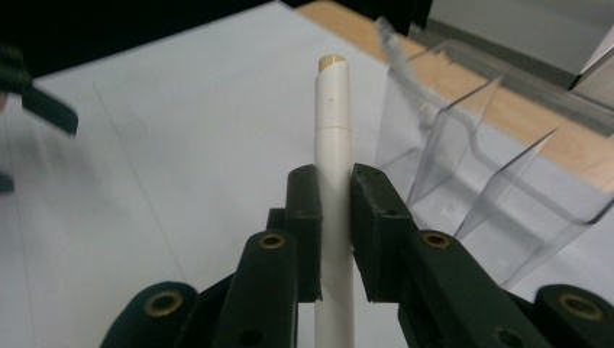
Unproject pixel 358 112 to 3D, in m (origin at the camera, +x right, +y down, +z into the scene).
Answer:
(0.053, -0.062, 0.323)

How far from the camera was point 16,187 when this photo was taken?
10.84 inches

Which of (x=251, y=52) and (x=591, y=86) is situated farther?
(x=591, y=86)

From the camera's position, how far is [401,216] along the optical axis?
7.0cm

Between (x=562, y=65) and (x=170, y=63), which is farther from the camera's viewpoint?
(x=562, y=65)

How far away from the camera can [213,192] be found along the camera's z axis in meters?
0.265

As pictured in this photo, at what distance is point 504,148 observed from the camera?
25.0cm

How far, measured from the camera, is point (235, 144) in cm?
30.1

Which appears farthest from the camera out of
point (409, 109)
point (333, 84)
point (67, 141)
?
point (67, 141)

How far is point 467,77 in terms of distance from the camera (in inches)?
8.57

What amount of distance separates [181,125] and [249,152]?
8.6cm

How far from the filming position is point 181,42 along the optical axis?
43.2 centimetres

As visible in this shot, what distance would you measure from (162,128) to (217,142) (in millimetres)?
66

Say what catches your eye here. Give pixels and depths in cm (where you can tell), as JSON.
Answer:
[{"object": "clear box", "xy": [464, 152]}, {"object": "white pen", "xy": [333, 131], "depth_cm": 9.1}]

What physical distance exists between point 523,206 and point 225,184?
0.211 m

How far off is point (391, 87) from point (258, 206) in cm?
13.4

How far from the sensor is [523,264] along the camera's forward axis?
178 millimetres

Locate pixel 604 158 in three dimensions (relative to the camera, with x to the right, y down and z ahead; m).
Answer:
(0.273, -0.013, 0.287)
